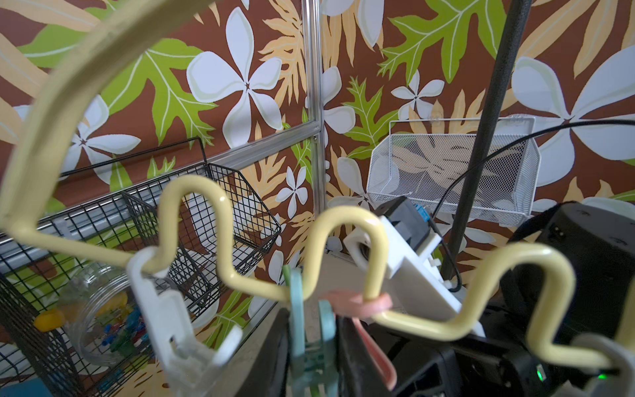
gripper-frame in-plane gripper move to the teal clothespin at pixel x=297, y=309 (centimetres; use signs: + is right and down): -1, -2
